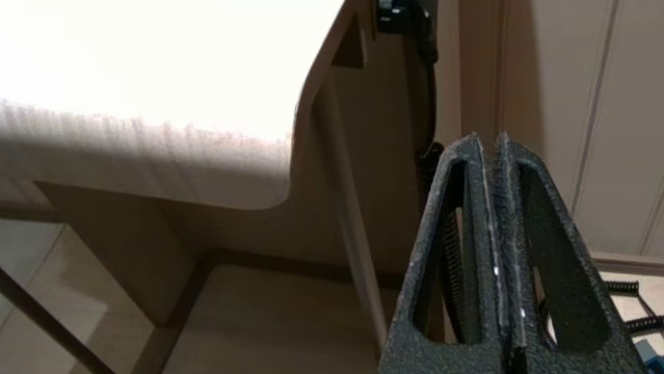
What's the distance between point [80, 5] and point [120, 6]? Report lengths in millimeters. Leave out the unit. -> 27
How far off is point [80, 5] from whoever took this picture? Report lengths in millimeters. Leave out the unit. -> 384
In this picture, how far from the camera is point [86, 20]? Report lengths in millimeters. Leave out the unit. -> 371
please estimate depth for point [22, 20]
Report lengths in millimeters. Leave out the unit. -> 387
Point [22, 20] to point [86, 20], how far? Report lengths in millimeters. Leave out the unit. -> 43
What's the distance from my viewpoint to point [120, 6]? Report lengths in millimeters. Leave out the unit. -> 375
